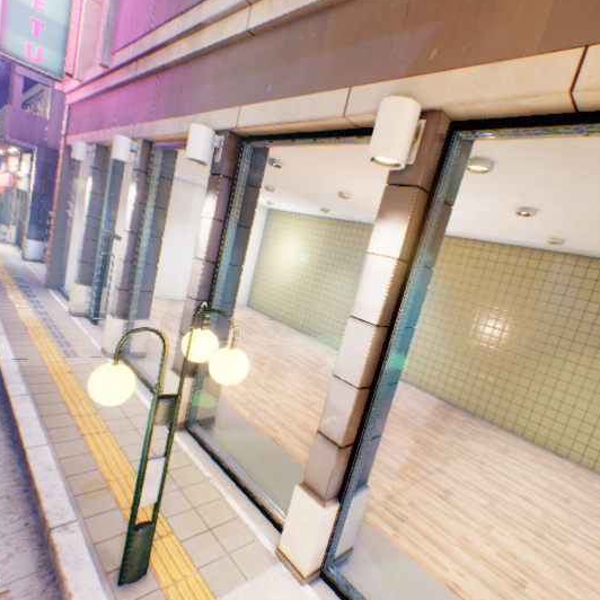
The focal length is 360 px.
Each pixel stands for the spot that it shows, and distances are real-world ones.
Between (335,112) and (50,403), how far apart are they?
5404 millimetres

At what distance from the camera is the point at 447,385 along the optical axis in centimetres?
983

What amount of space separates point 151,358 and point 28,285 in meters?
6.15

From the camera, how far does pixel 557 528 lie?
204 inches

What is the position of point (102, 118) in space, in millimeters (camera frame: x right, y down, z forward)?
(-4519, -4105, 8485)

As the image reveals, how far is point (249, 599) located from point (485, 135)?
425 centimetres

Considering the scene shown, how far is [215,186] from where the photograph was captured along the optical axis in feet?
16.1

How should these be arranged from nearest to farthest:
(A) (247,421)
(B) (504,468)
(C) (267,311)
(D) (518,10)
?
(D) (518,10) → (A) (247,421) → (B) (504,468) → (C) (267,311)

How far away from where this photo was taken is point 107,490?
12.5 ft

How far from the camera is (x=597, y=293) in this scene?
25.6ft

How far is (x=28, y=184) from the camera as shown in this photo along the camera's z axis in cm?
1466

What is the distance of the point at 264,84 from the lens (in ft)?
14.0

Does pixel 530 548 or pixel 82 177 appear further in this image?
pixel 82 177

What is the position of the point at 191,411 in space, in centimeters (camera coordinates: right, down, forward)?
(-165, 169, 538)

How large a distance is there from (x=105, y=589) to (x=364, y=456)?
245 cm

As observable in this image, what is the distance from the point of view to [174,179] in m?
13.0

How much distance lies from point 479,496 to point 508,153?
4.96 metres

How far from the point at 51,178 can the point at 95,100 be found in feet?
23.4

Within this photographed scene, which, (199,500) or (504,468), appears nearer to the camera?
(199,500)

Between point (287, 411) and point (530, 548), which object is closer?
point (530, 548)

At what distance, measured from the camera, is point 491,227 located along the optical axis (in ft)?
24.5

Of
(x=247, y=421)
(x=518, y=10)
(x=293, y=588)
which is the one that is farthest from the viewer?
(x=247, y=421)

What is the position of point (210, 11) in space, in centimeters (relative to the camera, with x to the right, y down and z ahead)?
(-115, -369, 486)
